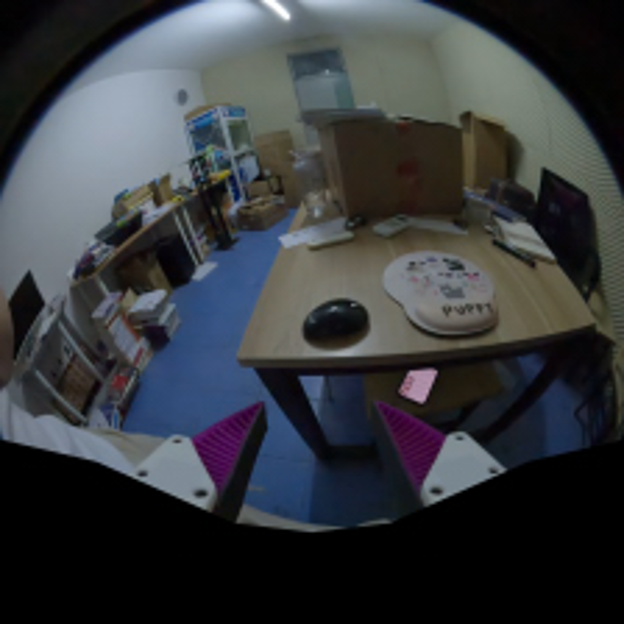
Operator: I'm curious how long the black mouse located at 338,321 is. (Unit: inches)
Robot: 4.0 in.
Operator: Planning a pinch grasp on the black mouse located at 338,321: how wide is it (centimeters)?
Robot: 5.9 cm.
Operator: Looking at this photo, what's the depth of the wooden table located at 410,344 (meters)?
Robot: 0.333 m.
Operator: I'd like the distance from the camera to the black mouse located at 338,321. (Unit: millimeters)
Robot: 358 mm.
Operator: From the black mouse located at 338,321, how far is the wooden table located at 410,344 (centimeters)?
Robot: 11.2 cm.
